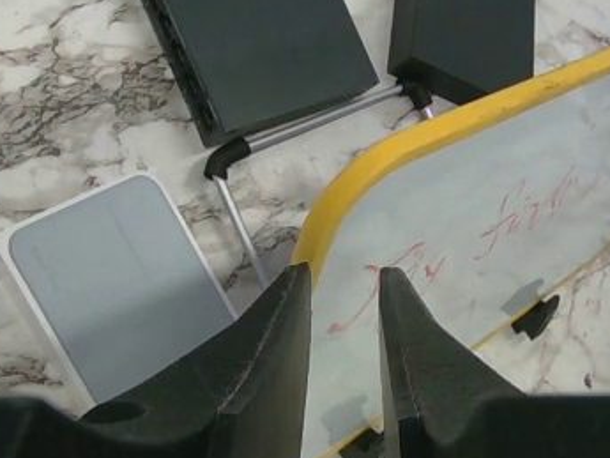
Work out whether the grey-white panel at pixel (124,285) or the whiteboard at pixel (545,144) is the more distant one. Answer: The grey-white panel, by depth.
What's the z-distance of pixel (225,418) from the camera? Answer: Around 75 mm.
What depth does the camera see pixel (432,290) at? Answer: Close to 236 mm.
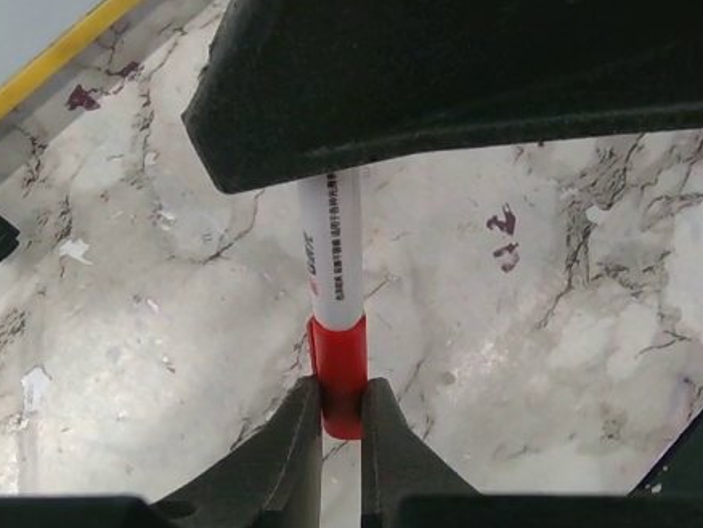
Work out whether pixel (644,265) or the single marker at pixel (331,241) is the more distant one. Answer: Pixel (644,265), by depth.
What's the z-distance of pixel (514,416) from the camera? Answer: Around 195 mm.
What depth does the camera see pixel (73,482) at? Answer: Close to 176 mm.
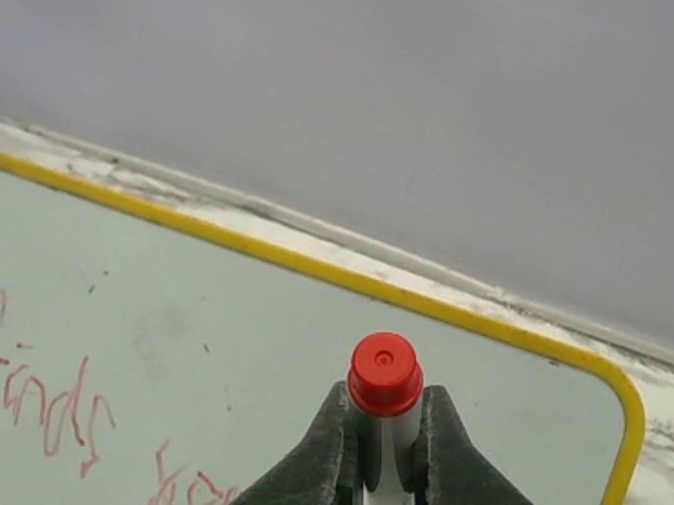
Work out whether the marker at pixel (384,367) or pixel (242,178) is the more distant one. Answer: Pixel (242,178), by depth.
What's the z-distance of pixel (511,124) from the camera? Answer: Around 606 mm.
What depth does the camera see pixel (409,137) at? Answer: Close to 651 mm.
